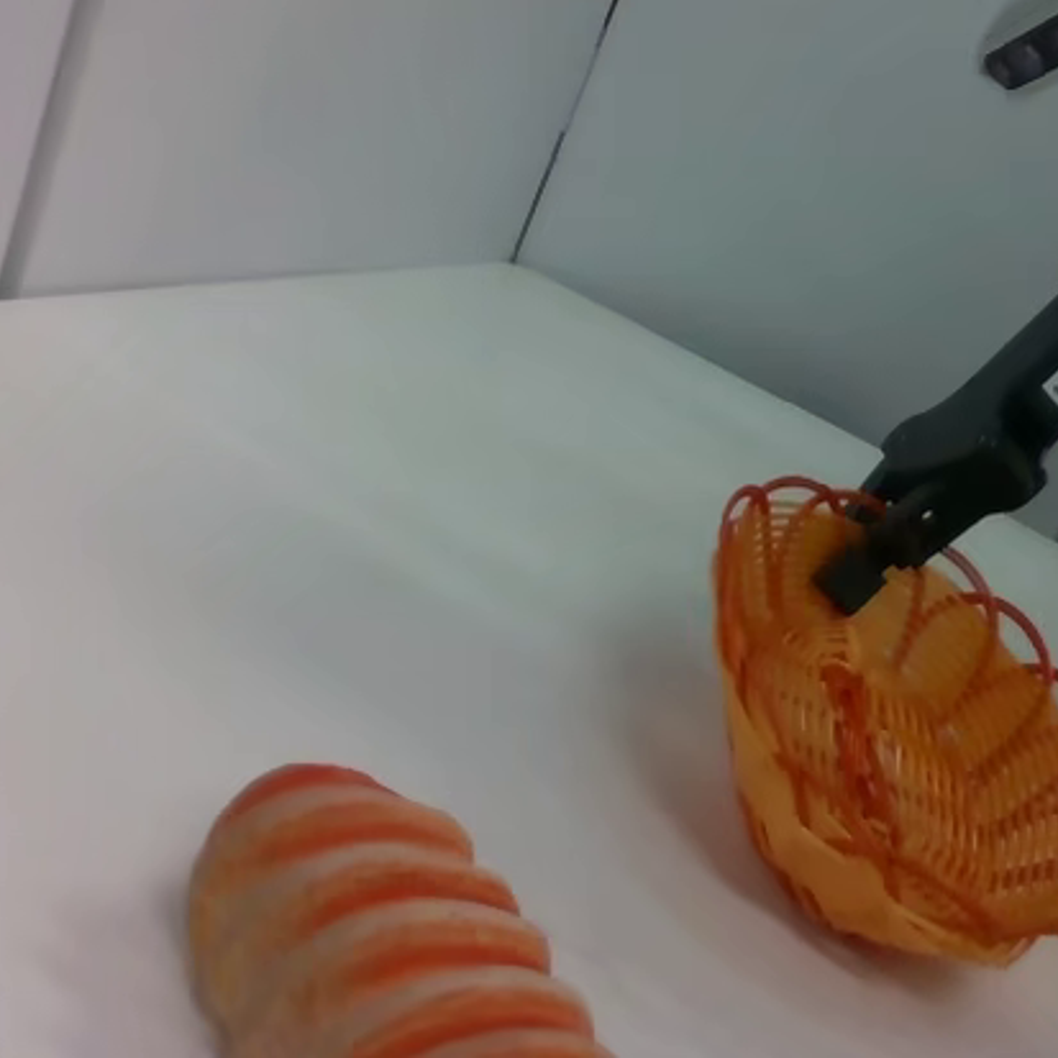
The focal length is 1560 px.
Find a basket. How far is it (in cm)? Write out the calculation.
Location: (890, 826)
Edges: (723, 531), (1056, 934)
Span in the image = √((1056 - 723)² + (934 - 531)²) = 523 px
Actual span ≈ 14.6 cm
Depth = focal length × actual span / span in the image = 1560 × 14.6 / 523 = 43.5 cm
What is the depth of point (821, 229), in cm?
88.5
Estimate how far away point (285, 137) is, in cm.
66.5
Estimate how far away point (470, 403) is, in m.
0.67
